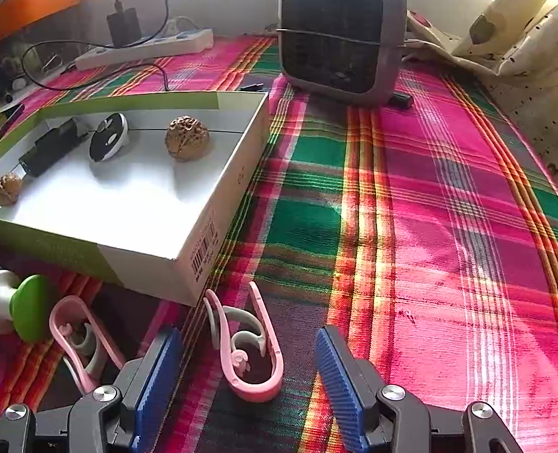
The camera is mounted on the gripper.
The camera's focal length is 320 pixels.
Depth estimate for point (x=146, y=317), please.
0.130 m
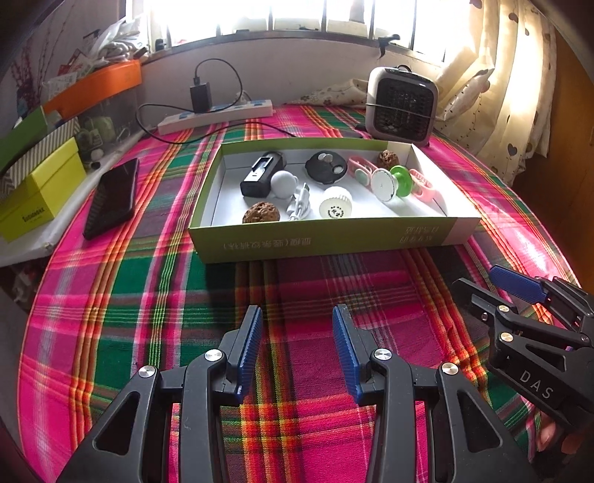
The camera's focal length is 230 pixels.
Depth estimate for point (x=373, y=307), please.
0.142 m
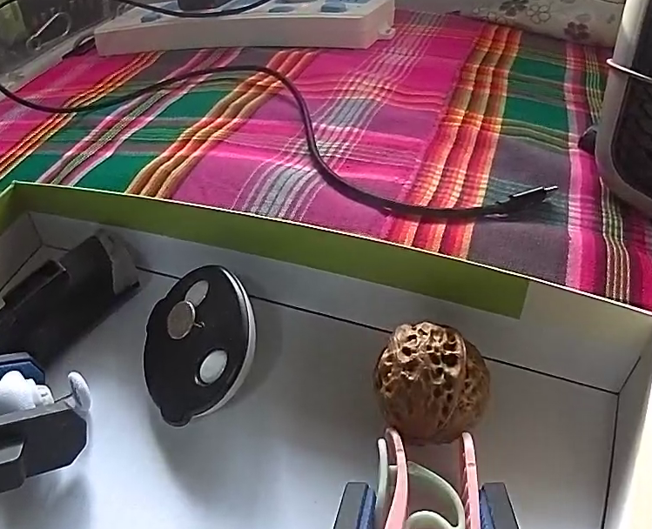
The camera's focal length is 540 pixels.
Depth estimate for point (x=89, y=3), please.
0.543 m
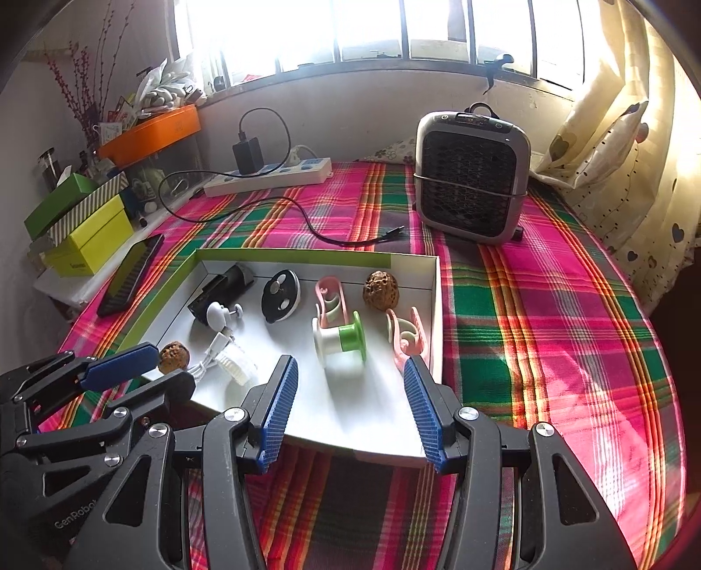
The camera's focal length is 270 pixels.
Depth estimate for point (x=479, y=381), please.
0.160 m
